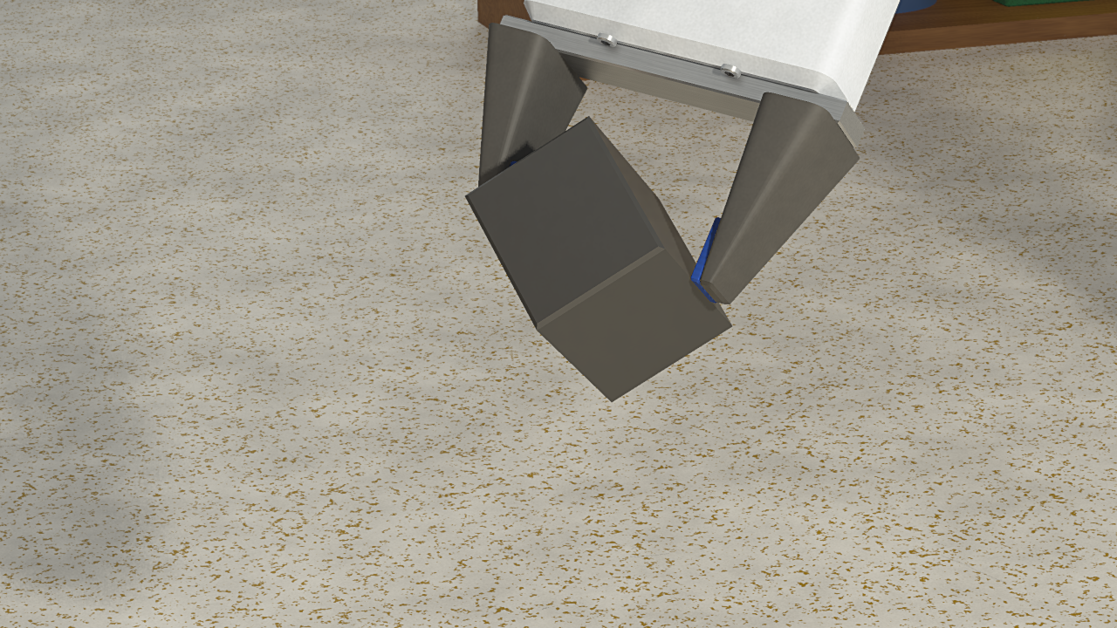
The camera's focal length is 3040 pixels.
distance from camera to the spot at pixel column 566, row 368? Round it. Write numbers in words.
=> Four feet
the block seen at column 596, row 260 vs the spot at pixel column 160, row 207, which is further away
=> The spot at pixel column 160, row 207
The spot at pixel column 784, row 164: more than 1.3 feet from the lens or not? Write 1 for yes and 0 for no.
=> 1
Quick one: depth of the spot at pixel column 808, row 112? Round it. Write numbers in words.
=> Two feet
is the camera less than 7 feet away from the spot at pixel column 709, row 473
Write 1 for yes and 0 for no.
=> 1
